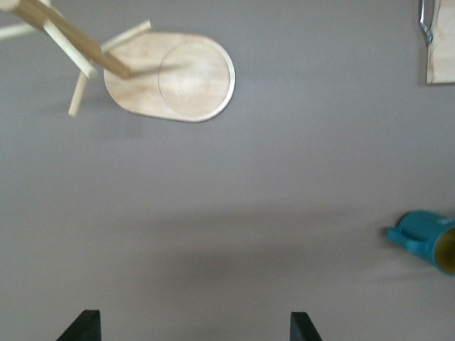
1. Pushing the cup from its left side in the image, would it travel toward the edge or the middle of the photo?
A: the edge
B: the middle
A
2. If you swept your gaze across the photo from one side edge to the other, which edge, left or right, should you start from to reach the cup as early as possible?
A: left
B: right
B
